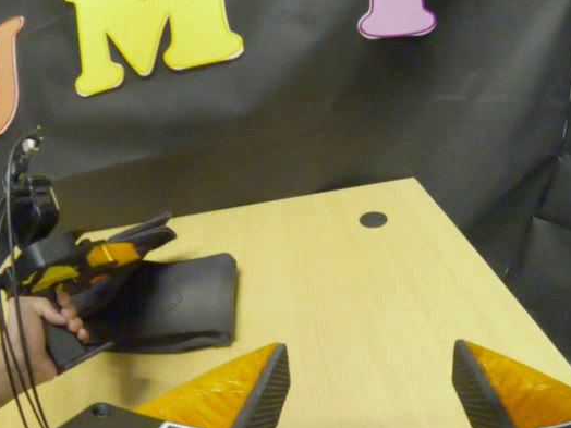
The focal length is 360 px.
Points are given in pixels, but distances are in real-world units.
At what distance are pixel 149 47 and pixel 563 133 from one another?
3.031 feet

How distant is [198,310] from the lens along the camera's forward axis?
0.407 metres

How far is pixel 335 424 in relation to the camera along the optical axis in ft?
0.874

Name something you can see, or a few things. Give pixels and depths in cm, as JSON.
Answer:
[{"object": "table", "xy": [368, 329], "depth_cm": 36.3}]

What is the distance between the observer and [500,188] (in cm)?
73.9

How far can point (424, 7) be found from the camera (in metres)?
0.484

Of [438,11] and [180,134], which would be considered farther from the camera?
[180,134]

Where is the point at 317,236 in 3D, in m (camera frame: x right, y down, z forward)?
(0.050, 0.041, 0.551)

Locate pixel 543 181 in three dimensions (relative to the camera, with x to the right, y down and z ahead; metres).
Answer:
(0.633, -0.093, 0.690)

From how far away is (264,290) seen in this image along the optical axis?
0.466 meters

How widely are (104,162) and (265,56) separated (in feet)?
1.415

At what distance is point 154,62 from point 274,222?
41.4cm

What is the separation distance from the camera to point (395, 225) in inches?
21.08

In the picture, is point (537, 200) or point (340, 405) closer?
point (340, 405)

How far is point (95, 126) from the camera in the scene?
25.30 inches

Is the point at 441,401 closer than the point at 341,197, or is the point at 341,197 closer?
the point at 441,401

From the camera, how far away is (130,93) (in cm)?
60.3

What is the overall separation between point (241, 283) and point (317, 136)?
1.185ft
